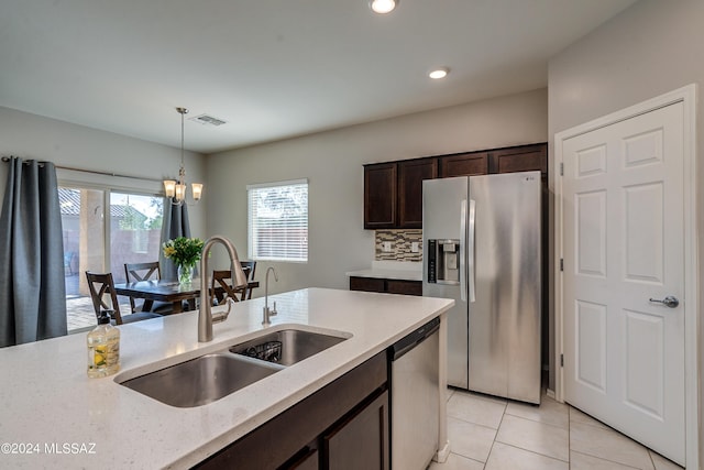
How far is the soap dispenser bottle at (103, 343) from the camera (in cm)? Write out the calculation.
Endpoints: (103, 310), (103, 377)
True span ~ 19.8 cm
Apparent span = 377 - 310 = 67 px
Focal length ~ 350 px
Depth = focal length * true span / apparent span = 350 * 19.8 / 67 = 103.4 cm
